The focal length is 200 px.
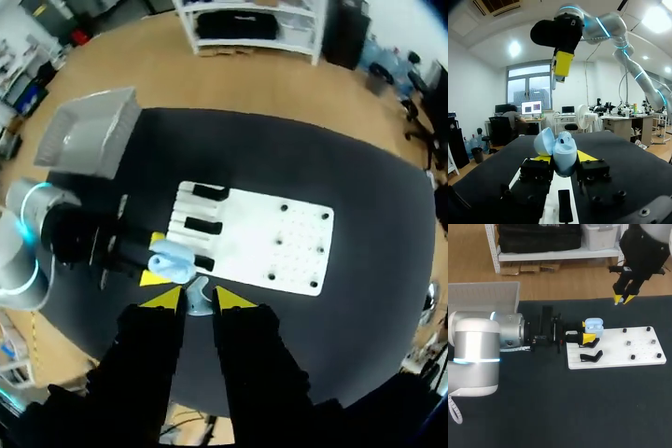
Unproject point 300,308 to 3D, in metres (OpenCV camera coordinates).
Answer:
(0.141, 0.152, 0.314)

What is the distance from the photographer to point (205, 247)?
34.6 centimetres

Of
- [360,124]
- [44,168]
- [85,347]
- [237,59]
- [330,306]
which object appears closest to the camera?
[330,306]

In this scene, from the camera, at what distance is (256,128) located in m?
0.378

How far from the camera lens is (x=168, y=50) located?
145.5 cm

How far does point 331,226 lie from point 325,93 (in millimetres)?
1498

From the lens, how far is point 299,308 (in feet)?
1.032

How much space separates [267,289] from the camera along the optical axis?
0.327 m

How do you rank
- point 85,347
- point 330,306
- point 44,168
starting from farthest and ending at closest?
point 44,168 → point 85,347 → point 330,306

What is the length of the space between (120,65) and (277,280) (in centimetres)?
261.9

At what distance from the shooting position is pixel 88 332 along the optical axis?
347 millimetres

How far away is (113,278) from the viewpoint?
360mm

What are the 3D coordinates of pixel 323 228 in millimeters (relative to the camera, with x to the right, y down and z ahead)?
(181, 9, 328)

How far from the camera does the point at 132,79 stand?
56.62 inches

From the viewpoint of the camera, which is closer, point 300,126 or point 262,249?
point 262,249

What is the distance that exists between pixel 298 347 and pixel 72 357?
1827 mm

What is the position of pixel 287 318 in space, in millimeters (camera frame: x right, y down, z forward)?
(117, 168, 314)

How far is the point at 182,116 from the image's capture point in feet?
1.331

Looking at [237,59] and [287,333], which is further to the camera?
[237,59]

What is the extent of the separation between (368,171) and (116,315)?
0.624 m

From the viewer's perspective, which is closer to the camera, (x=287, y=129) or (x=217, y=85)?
(x=287, y=129)

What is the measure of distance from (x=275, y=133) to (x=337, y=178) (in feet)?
0.515

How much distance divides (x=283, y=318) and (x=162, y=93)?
1.760 meters
